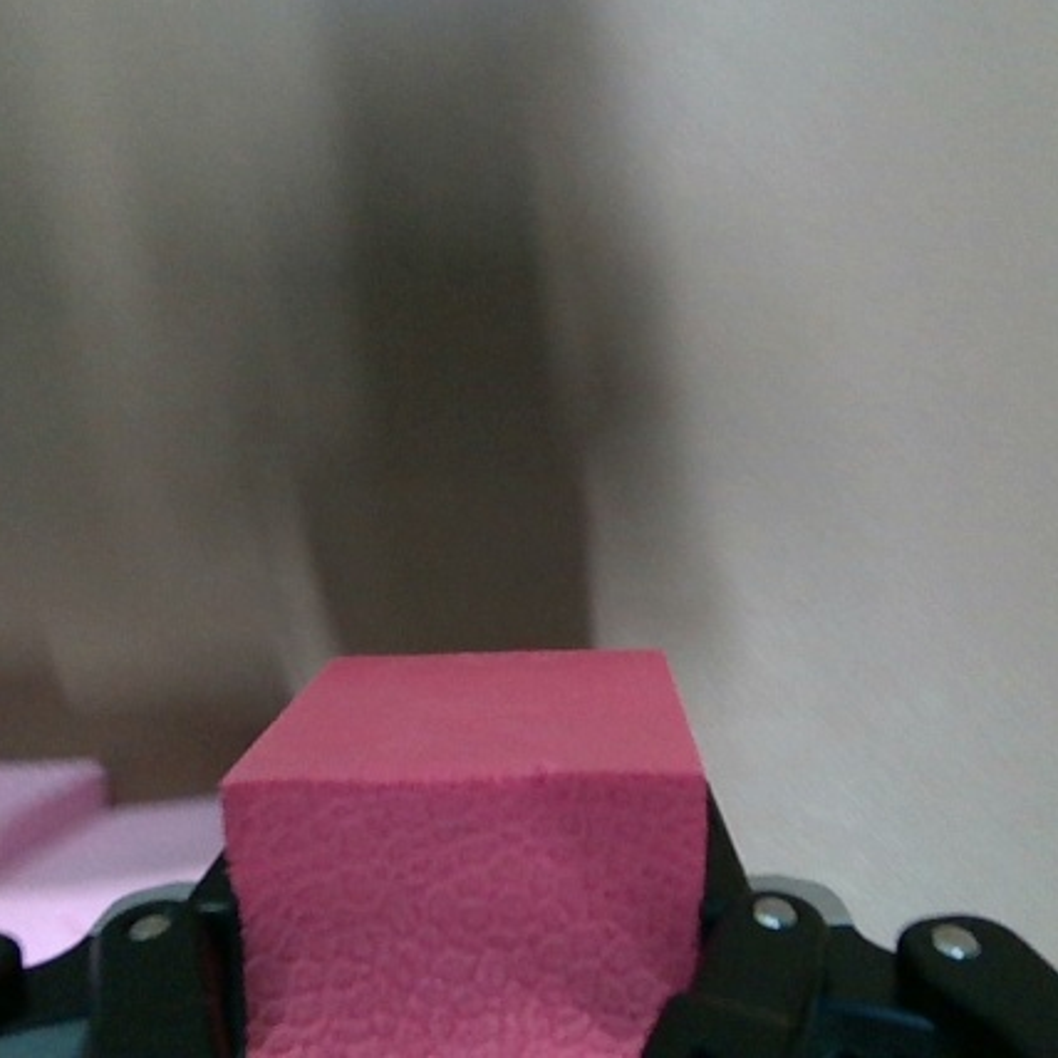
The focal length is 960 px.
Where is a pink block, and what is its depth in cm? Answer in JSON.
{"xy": [467, 836], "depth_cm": 11.1}
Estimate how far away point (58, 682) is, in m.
0.26
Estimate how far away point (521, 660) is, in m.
0.16
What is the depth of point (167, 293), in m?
0.26
